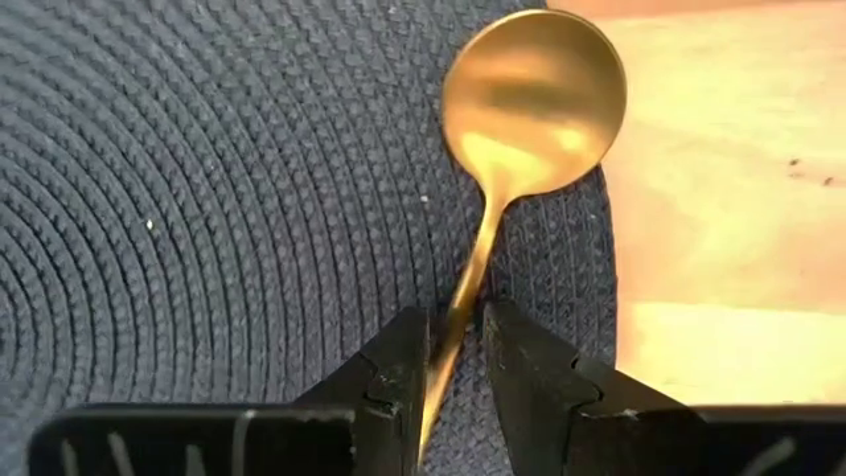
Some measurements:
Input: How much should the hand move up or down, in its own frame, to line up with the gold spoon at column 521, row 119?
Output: up: 4.7 cm
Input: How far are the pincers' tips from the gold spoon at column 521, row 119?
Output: 5.0 cm
